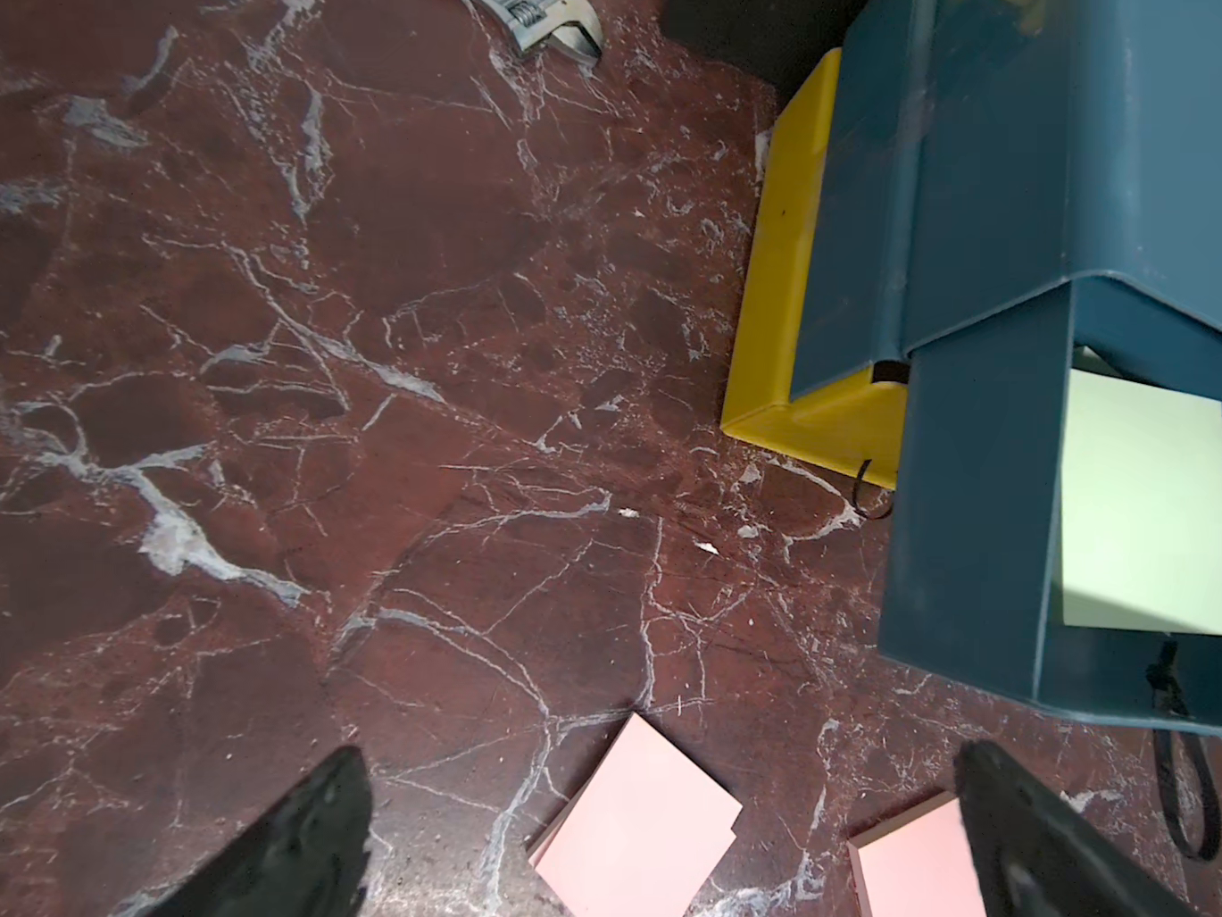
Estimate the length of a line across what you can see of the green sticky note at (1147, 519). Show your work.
True size ≈ 7.7 cm
Edge pixels: (1146, 630), (1150, 386)
Size in pixels = √((1150 − 1146)² + (630 − 386)²) = 244 px
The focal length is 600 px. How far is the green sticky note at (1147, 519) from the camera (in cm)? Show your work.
Distance from the camera = focal length × true size ÷ size in pixels = 600 × 7.7 ÷ 244 = 18.9 cm
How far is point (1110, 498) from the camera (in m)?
0.195
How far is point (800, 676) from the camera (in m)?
0.349
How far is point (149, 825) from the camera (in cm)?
23.9
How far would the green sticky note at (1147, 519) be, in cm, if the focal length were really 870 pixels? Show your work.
Distance from the camera = focal length × true size ÷ size in pixels = 870 × 7.7 ÷ 244 = 27.5 cm
